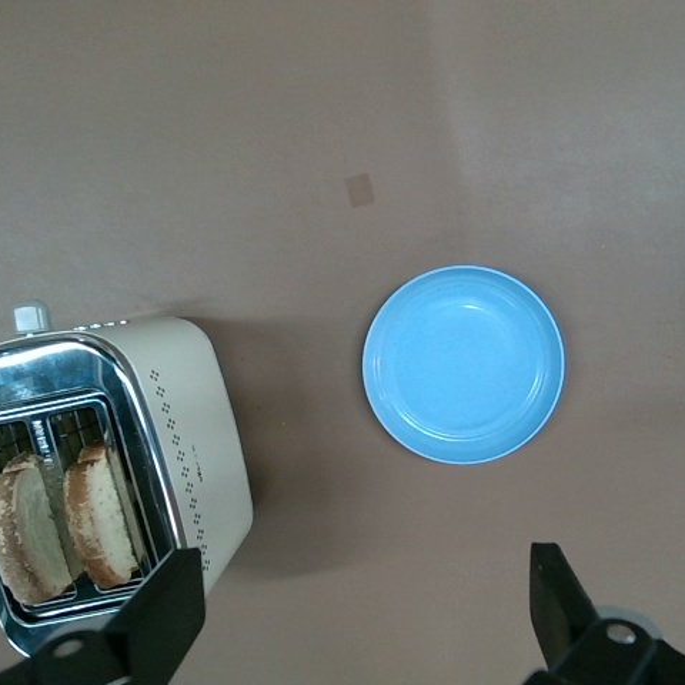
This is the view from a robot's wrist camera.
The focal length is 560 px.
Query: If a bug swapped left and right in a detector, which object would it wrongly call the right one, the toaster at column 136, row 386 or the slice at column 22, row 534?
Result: the slice
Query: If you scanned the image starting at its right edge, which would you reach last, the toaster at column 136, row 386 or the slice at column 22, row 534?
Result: the slice
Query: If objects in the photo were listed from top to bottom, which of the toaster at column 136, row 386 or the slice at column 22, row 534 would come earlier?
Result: the toaster
